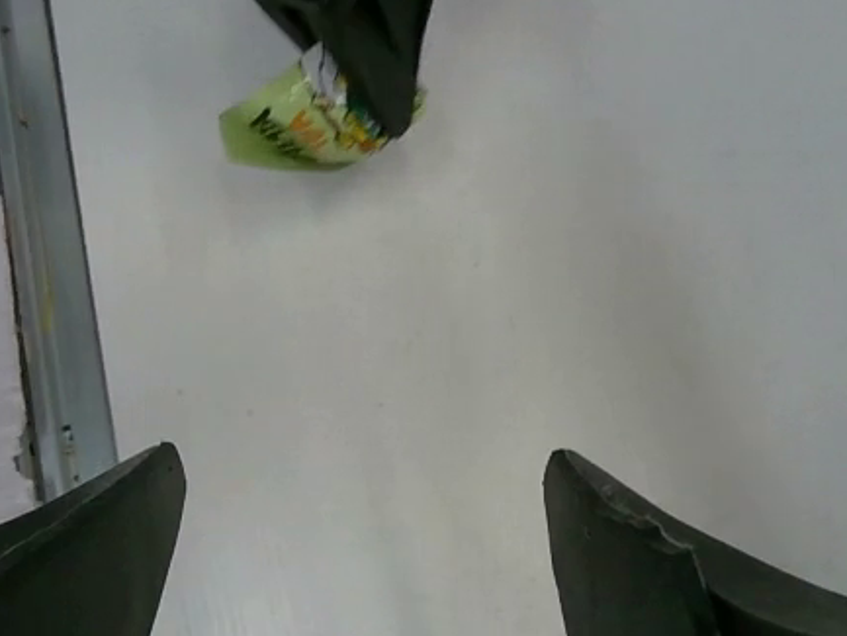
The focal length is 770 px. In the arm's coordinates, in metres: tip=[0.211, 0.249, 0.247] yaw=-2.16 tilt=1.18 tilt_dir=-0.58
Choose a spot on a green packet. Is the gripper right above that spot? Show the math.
Green packet: at (298, 124)
Where the gripper would land: (388, 552)
Error right in the image ≈ -0.039 m
Error up in the image ≈ 0.174 m
Image right, in the arm's axes = (cos(yaw), sin(yaw)) = (cos(-2.16), sin(-2.16)) = (-0.556, -0.831)
Image up, in the arm's axes = (-sin(yaw), cos(yaw)) = (0.831, -0.556)
Move = error right × image right + error up × image up = -0.039 × (-0.556, -0.831) + 0.174 × (0.831, -0.556) = (0.166, -0.064) m
New position = tip + move = (0.211, 0.249) + (0.166, -0.064) = (0.377, 0.185) m
Distance to move = √(0.166² + (-0.064)²) = 0.178 m
Lined up (within 0.02 m)? 0.178 ≥ 0.02, so no
